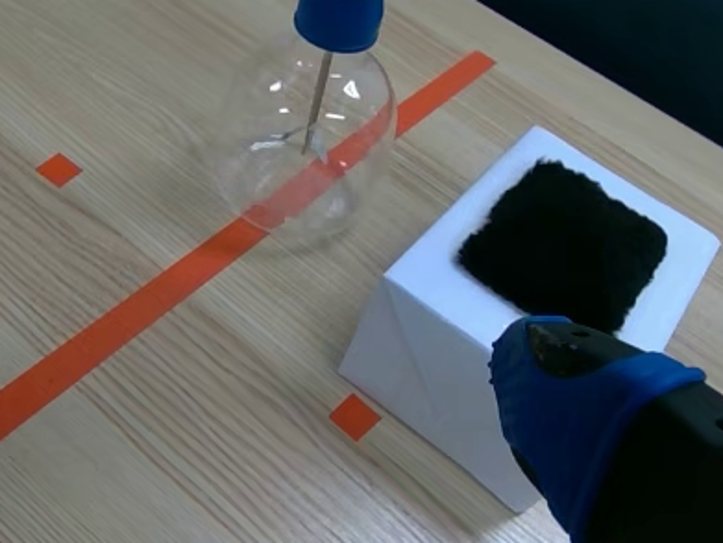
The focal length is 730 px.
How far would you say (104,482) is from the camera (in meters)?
0.296

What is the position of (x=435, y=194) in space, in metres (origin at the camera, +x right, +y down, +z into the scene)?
(0.045, -0.048, 0.468)

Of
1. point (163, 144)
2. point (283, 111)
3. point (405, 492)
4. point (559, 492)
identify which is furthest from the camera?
point (163, 144)

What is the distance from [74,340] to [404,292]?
159 millimetres

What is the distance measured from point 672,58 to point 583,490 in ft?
1.976

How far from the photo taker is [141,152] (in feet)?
1.387

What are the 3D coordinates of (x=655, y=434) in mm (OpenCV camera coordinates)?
(34, 19, 86)

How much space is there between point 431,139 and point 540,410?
0.411 metres

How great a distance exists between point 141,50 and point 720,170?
1.393 ft

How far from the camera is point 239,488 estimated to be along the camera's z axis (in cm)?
31.2

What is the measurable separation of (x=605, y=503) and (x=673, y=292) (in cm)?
27.2

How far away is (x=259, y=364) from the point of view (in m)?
0.354

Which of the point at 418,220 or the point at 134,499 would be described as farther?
the point at 418,220

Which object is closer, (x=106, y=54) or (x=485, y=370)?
(x=485, y=370)

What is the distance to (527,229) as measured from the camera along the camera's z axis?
342 mm

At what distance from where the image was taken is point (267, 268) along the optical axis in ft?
1.293

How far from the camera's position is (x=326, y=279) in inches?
15.77

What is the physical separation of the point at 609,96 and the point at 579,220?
0.277 m

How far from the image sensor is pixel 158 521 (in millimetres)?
292

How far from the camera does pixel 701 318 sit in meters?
0.462

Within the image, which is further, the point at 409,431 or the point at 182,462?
the point at 409,431

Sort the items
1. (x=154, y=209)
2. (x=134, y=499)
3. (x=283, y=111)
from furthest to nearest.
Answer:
1. (x=154, y=209)
2. (x=283, y=111)
3. (x=134, y=499)

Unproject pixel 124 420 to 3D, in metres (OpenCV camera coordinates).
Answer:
(-0.107, 0.067, 0.316)
